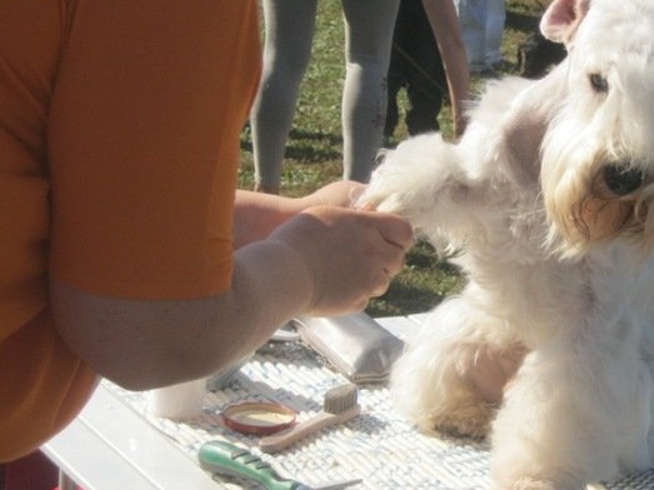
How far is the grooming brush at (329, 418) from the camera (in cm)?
242.4
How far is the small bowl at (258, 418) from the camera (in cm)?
240.2
